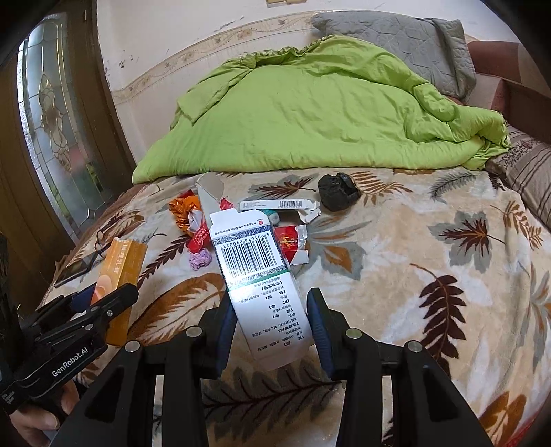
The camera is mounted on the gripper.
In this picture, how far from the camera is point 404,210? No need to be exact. Estimated at 27 cm.
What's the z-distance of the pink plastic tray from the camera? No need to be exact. I can't tell, because I don't see any pink plastic tray.
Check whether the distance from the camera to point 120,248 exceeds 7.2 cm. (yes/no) yes
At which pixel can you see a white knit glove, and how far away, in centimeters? I can't answer that: there isn't a white knit glove in the photo.
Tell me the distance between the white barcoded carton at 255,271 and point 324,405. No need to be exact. Best guess: 12 cm.
